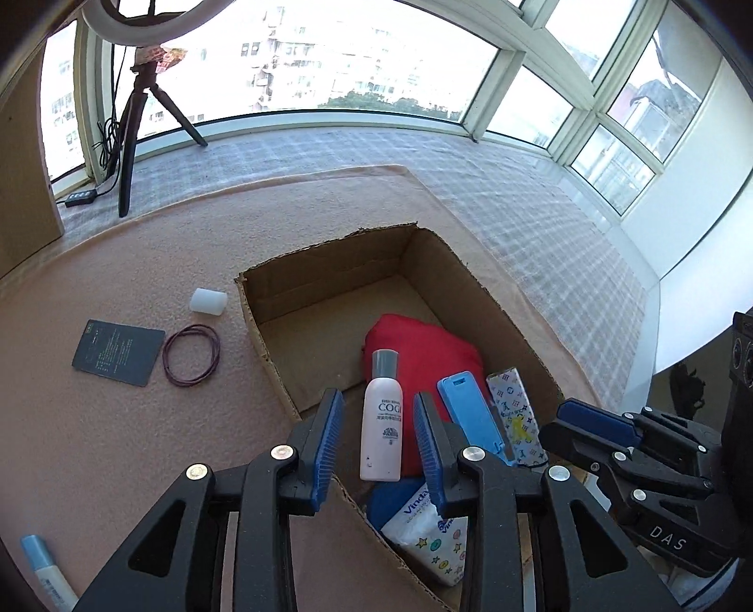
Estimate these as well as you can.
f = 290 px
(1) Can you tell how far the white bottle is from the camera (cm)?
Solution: roughly 11.4 cm
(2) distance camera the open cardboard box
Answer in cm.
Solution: roughly 23.9 cm
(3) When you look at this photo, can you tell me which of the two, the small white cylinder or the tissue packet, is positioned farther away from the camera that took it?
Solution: the small white cylinder
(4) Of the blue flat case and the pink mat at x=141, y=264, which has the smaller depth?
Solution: the blue flat case
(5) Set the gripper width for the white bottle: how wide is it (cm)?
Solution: roughly 1.7 cm
